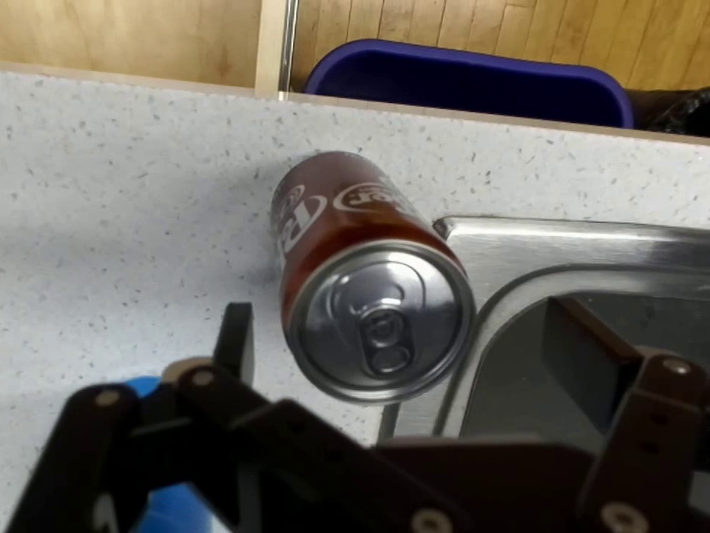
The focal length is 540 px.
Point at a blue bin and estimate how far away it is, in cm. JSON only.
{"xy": [382, 71], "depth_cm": 62.3}
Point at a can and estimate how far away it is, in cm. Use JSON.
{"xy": [376, 295], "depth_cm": 15.7}
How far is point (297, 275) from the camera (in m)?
0.158
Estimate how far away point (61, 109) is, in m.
0.227
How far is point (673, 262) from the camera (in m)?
0.291
